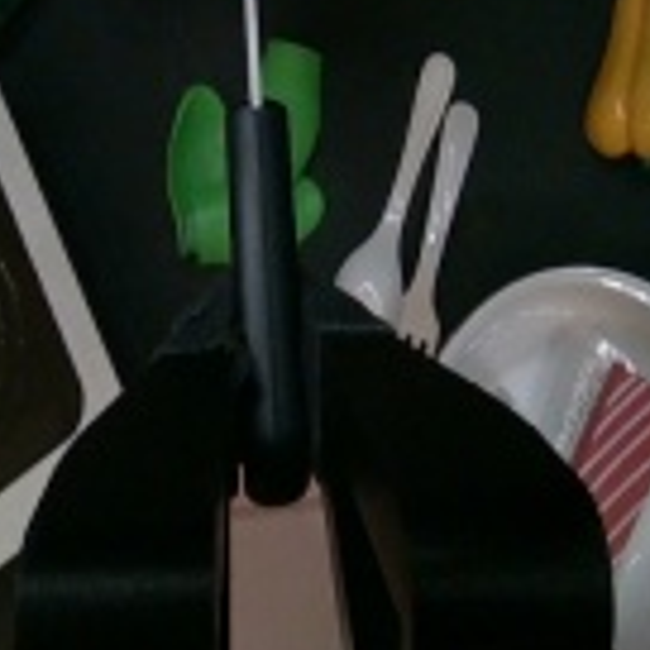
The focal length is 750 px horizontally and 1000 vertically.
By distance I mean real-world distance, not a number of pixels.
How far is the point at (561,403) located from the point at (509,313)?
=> 4.6 cm
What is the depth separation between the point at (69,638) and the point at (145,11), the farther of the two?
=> 26.9 cm
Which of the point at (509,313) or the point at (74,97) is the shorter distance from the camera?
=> the point at (509,313)
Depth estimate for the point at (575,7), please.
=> 32.9 cm
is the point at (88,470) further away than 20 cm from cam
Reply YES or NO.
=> NO
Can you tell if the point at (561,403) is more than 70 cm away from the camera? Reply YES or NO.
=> NO
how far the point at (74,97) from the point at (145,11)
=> 4.6 cm
